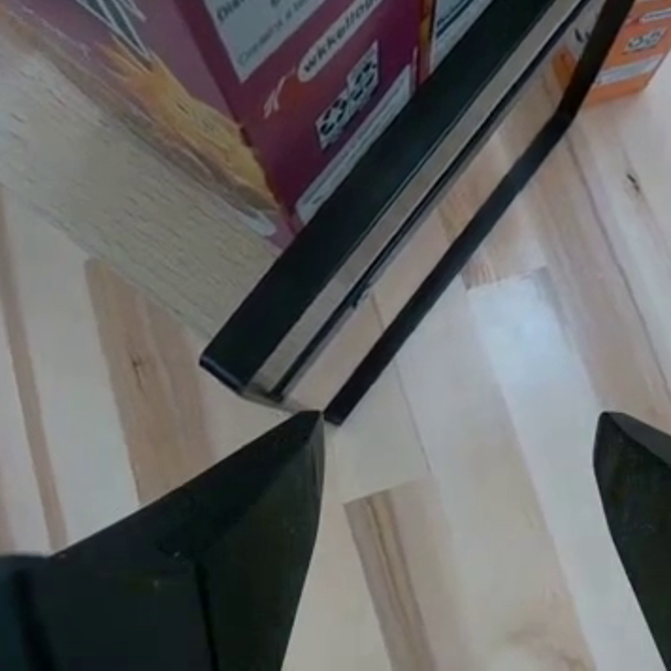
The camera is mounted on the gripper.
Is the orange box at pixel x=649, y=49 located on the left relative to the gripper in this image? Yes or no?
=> no
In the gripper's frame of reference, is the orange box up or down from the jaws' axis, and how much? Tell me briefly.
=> Around 81 mm up, I think.
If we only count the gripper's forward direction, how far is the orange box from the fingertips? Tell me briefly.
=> Approximately 222 mm.
